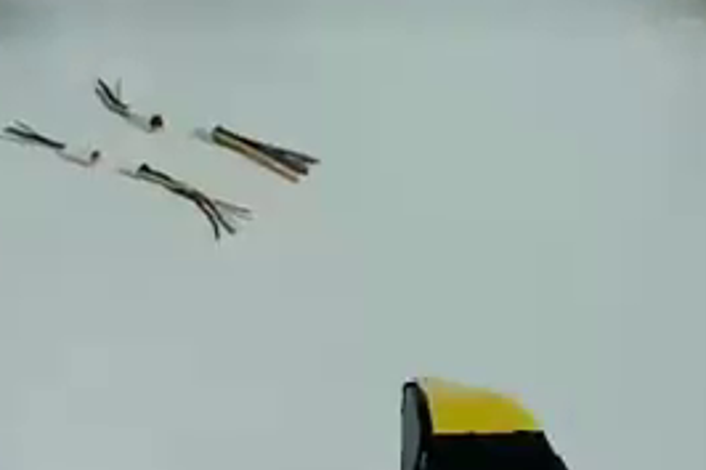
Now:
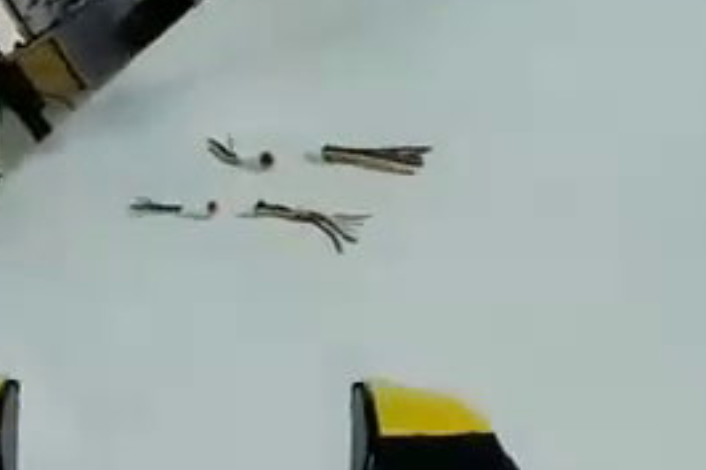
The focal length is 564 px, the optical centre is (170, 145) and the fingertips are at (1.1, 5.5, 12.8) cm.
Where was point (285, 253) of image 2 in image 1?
[161, 224]
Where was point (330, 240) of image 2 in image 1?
[210, 224]
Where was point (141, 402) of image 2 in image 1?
[8, 345]
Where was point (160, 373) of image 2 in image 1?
[27, 319]
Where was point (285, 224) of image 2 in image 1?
[166, 194]
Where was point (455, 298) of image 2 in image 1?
[323, 314]
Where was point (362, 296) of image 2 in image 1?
[238, 288]
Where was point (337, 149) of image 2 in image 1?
[228, 133]
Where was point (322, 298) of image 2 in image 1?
[197, 282]
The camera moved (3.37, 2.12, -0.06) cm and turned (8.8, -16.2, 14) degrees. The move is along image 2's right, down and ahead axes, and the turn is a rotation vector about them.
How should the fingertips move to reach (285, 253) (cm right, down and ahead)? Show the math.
In image 1: (161, 224)
Lens distortion: small
With the camera's turn undone = (161, 224) rotated by (-8.8, 16.2, -14) degrees = (358, 299)
Shift in x = 358 − 285 = 73 px
Pixels from centre = 358 − 170 = 188 px
Depth = (focal length × move right − pixels from centre × move ahead) ÷ shift = (564 × 3.37 − 188 × (-0.06)) ÷ 73 = (1900.68 − (-11.28)) ÷ 73 = 1911.96 ÷ 73 = 26.2 cm
Right of the camera ≈ 5.5 cm
Down from the camera ≈ 5.2 cm
From the fingertips = (right, down, depth) − fingertips = (5.5, 5.2, 26.2) − (1.1, 5.5, 12.8) = (4.4, -0.3, 13.4) cm
Between the fingers? no
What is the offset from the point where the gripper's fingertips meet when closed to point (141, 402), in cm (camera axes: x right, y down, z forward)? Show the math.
In image 1: (8, 345)
Lens distortion: too large to triangulate
Estimated depth ≈ 23.0 cm
Right of the camera ≈ -1.2 cm
Down from the camera ≈ 11.3 cm
From the fingertips = (right, down, depth) − fingertips = (-1.2, 11.3, 23.0) − (1.1, 5.5, 12.8) = (-2.3, 5.8, 10.2) cm
Between the fingers? no
